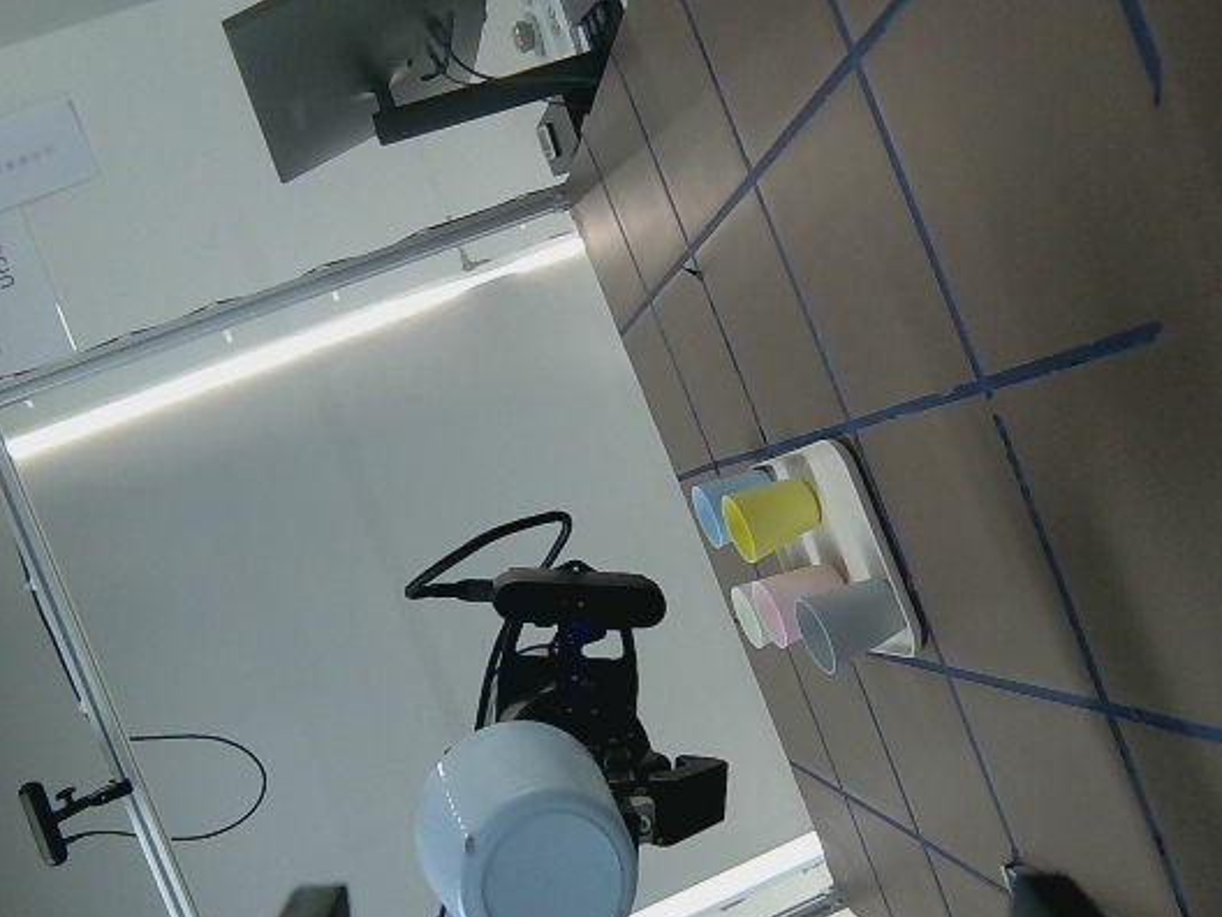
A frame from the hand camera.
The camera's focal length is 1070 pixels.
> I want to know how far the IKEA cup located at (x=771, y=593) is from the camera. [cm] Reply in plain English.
The depth of the IKEA cup located at (x=771, y=593) is 112.6 centimetres.
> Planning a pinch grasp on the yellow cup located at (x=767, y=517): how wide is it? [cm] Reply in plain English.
The span of the yellow cup located at (x=767, y=517) from edge to edge is 6.5 centimetres.
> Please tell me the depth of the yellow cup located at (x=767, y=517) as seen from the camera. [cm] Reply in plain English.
Seen from the camera, the yellow cup located at (x=767, y=517) lies at a depth of 111.7 centimetres.
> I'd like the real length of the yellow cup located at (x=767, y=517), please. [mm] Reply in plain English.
At full length, the yellow cup located at (x=767, y=517) measures close to 101 millimetres.
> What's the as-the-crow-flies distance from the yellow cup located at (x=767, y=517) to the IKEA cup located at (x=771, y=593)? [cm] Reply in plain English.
The direct distance between the yellow cup located at (x=767, y=517) and the IKEA cup located at (x=771, y=593) works out to 8.1 centimetres.
